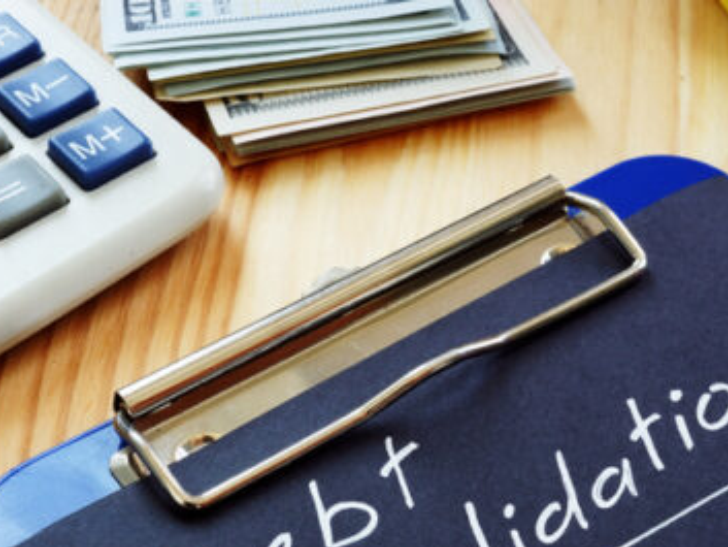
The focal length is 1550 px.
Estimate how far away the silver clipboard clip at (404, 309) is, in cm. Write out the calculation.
Edges: (118, 474), (617, 217)
Actual size ~ 9.6 cm
Apparent size = sqrt((617 - 118)**2 + (474 - 217)**2) = 561 px
Depth = focal length * actual size / apparent size = 1550 * 9.6 / 561 = 26.5 cm
